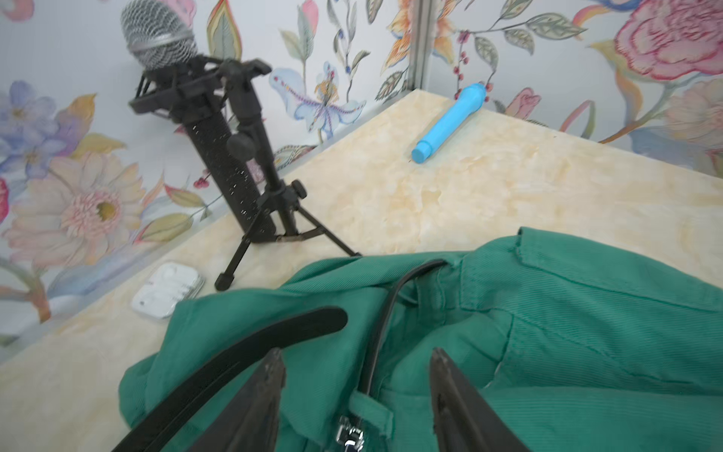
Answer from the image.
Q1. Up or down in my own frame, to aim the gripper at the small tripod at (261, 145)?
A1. up

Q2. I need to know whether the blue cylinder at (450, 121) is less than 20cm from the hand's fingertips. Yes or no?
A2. no

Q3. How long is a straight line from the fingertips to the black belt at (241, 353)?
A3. 14.4cm

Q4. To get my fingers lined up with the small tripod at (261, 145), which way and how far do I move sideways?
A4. left 8.2cm

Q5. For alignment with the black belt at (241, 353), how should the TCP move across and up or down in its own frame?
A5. left 9.0cm, then down 8.8cm

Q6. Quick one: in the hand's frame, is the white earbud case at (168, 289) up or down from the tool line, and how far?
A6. down 10.2cm

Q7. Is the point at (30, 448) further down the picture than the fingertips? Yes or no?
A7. yes

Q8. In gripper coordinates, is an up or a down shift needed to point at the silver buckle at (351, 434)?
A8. down

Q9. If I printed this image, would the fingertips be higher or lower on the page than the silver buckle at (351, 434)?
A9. higher

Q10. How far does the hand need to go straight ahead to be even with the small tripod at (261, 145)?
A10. 15.7cm

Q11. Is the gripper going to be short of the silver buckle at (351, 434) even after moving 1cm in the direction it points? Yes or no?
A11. yes

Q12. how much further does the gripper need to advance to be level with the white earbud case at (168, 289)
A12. 15.6cm

